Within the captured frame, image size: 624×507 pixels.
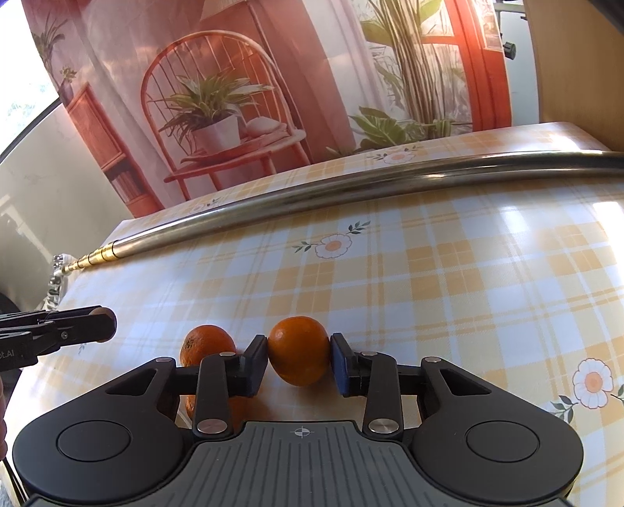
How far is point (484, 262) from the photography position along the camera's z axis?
0.173 metres

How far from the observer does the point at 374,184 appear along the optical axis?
10.02 inches

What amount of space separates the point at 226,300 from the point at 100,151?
0.921m

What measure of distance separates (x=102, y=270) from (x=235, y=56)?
529 mm

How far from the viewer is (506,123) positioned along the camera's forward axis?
0.460 meters

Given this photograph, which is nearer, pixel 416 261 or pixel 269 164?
pixel 416 261

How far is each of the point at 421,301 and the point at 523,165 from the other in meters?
0.177

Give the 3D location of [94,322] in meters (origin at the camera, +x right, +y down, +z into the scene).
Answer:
(-0.141, 0.034, 0.163)

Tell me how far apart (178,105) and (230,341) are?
0.710 meters

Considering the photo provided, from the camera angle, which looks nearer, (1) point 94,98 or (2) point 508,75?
(2) point 508,75

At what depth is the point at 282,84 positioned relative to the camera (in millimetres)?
561

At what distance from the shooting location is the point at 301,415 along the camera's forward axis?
15.1 centimetres

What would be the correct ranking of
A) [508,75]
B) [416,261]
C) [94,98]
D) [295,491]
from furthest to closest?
[94,98] > [508,75] > [416,261] > [295,491]

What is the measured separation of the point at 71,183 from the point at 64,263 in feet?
2.306

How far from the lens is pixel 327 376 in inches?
6.43

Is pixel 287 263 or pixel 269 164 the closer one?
pixel 287 263

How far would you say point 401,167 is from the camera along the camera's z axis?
244 mm

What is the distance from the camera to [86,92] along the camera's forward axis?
59.3 centimetres

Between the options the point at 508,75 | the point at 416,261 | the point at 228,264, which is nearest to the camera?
the point at 416,261

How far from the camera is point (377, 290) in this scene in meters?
0.195

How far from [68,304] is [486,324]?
567 mm

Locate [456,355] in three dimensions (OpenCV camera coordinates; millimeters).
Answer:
(87, 45, 141)

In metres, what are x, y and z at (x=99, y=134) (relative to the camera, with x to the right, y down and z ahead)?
(-0.656, -0.454, 0.713)
